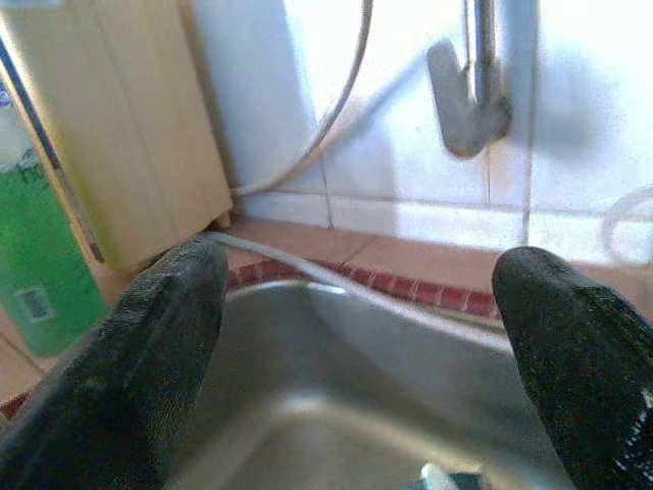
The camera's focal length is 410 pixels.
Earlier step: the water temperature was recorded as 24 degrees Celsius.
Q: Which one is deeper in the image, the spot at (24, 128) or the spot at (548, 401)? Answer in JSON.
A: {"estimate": "spot at (24, 128)"}
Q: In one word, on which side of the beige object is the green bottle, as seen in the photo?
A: Left
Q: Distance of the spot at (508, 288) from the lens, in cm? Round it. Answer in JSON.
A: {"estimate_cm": 9}
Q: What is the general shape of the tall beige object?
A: It is roughly rectangular, like a box.
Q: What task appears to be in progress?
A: Handling an item in a sink
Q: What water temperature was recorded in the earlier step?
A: 24 degrees Celsius
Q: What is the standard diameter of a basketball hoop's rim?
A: 18 inches (about 46 centimetres)
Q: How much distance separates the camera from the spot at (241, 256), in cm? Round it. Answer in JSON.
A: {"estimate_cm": 40}
